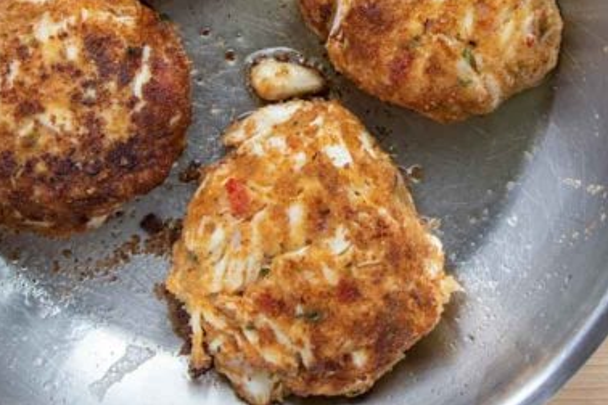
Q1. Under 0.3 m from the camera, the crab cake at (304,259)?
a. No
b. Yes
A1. a

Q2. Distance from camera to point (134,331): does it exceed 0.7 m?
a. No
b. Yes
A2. a

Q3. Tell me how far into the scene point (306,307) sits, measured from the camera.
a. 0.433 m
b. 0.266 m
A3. a

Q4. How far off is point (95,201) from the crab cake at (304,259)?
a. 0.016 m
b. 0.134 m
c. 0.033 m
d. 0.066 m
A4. d

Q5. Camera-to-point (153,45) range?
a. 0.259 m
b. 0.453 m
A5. b

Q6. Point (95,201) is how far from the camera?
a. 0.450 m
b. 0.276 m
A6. a

